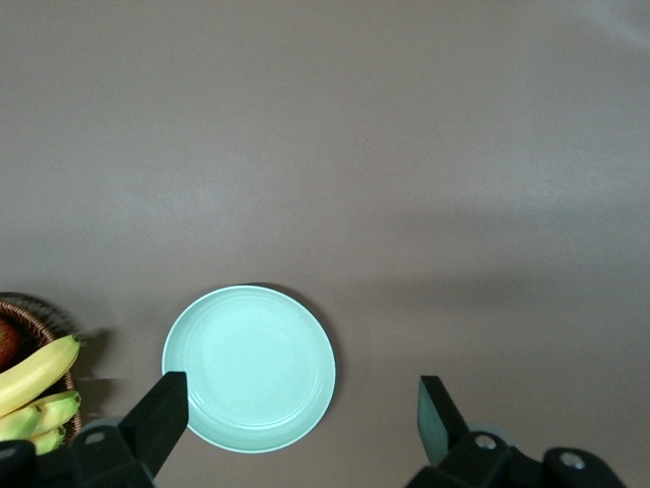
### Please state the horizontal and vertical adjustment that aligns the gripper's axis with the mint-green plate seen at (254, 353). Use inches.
left by 3.1 in, down by 3.5 in

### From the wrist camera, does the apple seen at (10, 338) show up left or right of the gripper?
left

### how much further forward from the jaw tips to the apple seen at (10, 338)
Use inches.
10.5 in

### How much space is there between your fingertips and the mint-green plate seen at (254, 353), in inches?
12.5 in

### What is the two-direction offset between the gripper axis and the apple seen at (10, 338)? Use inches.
left by 13.6 in, down by 2.4 in

